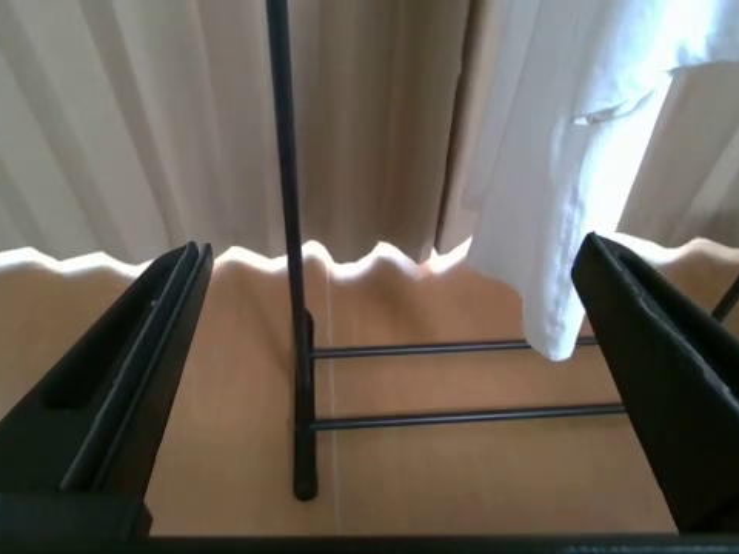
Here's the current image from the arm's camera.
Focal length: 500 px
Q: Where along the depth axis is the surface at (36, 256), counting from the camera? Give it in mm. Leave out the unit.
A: 1246
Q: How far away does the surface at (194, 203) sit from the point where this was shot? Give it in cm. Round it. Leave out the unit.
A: 115
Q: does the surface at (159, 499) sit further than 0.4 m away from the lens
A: yes
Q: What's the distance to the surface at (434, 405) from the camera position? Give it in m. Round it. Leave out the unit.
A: 0.99
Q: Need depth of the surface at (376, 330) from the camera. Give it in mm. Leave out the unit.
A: 1125
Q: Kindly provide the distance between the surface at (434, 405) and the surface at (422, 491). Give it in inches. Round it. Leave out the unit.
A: 7
